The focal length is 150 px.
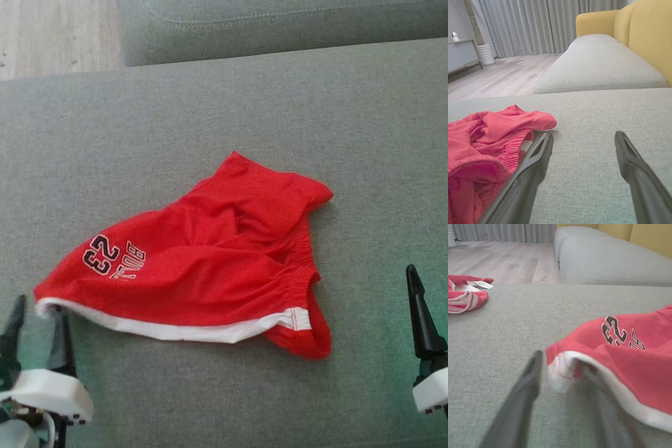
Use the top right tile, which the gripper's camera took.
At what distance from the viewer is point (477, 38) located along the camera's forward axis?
323.2 centimetres

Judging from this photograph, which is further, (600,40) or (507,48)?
(507,48)

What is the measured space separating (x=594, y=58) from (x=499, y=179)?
2.596 feet

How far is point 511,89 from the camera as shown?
175.5 centimetres

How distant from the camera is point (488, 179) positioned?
17.7 centimetres

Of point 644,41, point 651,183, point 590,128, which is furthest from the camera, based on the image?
point 644,41

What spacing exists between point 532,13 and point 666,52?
3.516 meters

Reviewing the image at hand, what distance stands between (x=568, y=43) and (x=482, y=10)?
1920mm

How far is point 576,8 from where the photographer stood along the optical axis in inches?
127.13

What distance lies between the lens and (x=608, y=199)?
0.151 meters

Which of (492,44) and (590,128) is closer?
(590,128)

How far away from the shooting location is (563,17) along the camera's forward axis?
11.014ft

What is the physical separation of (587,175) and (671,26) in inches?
27.51

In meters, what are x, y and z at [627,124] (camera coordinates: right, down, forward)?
(0.116, 0.021, 0.248)

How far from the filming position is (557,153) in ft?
0.712

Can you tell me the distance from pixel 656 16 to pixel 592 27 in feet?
6.598

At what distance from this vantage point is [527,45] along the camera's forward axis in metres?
3.773

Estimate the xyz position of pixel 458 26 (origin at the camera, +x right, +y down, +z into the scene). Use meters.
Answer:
(-1.755, -1.487, 2.972)

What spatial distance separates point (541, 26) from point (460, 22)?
1480 mm

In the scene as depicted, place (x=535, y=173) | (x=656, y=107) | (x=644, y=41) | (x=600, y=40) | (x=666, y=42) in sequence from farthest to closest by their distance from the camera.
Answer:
1. (x=600, y=40)
2. (x=644, y=41)
3. (x=666, y=42)
4. (x=656, y=107)
5. (x=535, y=173)

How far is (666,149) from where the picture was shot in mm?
189

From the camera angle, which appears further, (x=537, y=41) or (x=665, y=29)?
(x=537, y=41)

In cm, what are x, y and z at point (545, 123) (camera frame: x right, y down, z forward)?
(-2.2, 1.9, 24.4)
